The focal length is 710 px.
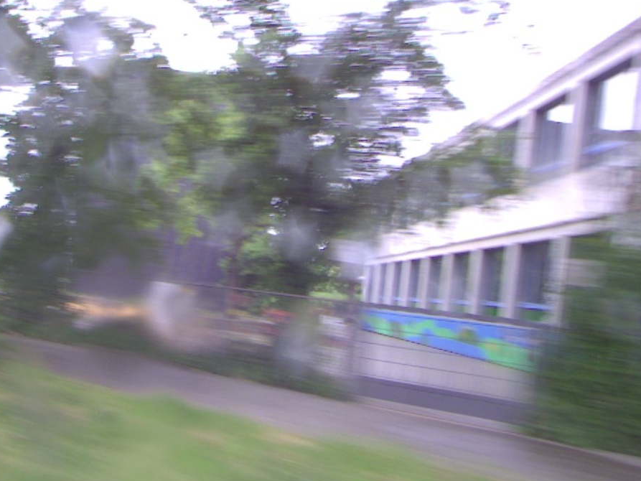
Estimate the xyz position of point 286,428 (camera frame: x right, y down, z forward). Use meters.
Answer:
(-0.34, 1.83, 7.06)

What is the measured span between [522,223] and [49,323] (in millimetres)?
13484

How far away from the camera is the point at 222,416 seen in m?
6.97

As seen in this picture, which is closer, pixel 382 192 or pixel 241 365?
pixel 241 365

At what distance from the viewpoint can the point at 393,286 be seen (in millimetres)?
34606

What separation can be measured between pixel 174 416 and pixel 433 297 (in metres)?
23.1

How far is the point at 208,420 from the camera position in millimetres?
6604

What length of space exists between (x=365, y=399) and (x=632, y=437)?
3.53 m

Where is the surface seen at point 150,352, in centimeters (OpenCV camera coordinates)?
(-268, 169, 1086)

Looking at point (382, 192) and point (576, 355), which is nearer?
point (576, 355)

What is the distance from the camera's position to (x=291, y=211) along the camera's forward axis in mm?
10124

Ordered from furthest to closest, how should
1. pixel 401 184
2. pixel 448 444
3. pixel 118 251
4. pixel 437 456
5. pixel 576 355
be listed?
pixel 118 251
pixel 401 184
pixel 576 355
pixel 448 444
pixel 437 456

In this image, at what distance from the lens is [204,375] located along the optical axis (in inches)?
391

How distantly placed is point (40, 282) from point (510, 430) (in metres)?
8.23

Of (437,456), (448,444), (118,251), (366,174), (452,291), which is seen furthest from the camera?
(452,291)

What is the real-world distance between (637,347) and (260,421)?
4.07 metres

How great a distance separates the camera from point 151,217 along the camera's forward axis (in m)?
14.5

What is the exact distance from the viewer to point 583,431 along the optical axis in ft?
26.5

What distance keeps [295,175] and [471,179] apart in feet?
10.2

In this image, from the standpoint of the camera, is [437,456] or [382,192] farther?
[382,192]

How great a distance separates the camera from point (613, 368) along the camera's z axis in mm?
8088

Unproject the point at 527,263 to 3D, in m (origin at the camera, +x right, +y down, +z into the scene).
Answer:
(5.87, 0.65, 20.84)

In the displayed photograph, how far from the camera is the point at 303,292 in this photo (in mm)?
10913
